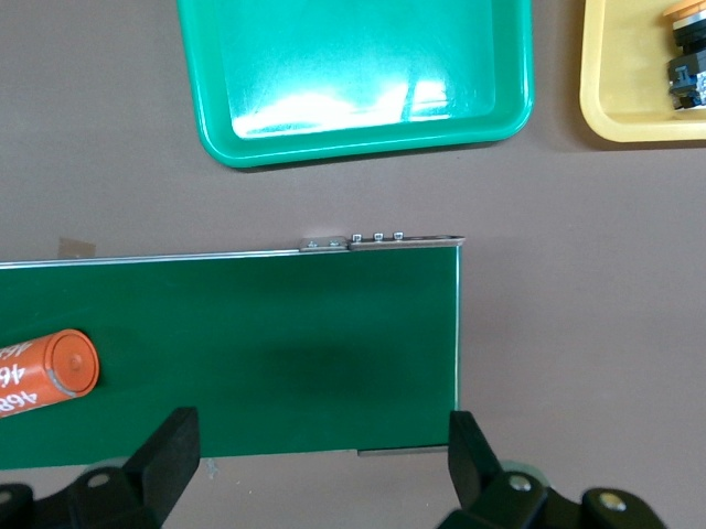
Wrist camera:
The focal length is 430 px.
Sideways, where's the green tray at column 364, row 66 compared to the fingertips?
Right: 2.0 cm.
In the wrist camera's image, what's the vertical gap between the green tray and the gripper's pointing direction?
Up: 19.5 cm.
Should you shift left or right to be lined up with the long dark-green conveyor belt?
Left.
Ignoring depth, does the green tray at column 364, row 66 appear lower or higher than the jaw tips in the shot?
Higher.
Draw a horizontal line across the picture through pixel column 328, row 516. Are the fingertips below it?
No.
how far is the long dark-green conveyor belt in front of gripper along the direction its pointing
About 13.6 cm.
